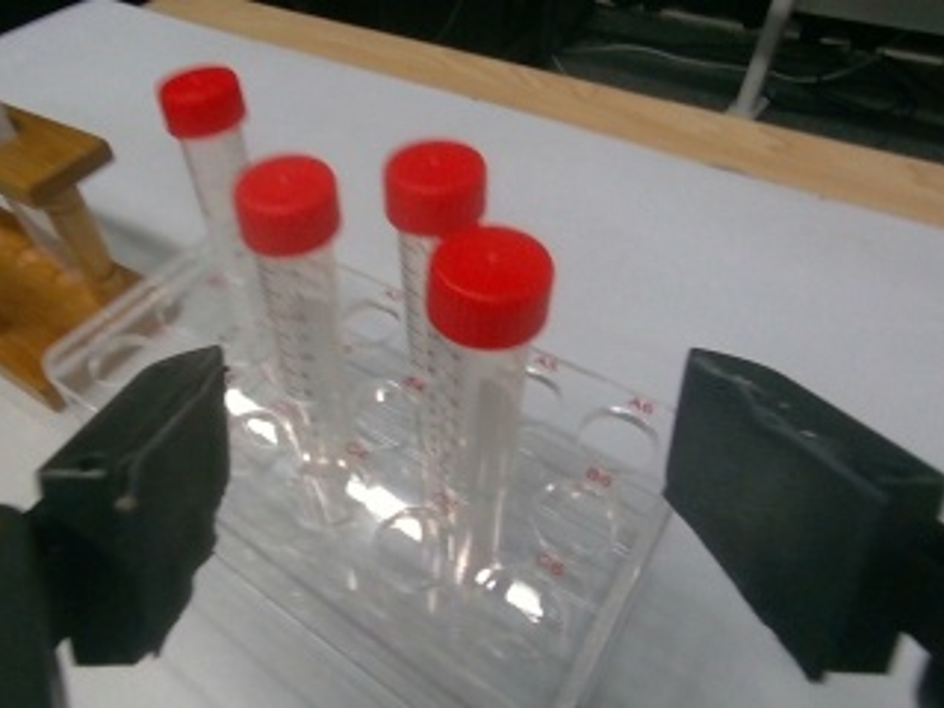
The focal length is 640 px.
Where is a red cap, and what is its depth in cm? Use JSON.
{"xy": [494, 272], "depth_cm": 10.2}
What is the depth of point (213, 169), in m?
0.168
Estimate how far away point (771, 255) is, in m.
0.289
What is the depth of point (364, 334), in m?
0.273
